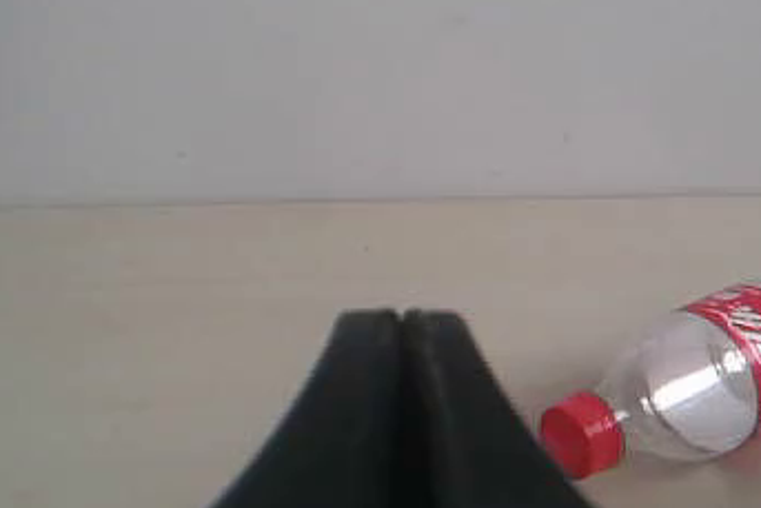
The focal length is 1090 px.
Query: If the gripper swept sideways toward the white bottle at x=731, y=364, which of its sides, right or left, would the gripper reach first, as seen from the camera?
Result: left
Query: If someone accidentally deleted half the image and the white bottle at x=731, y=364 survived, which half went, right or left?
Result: left
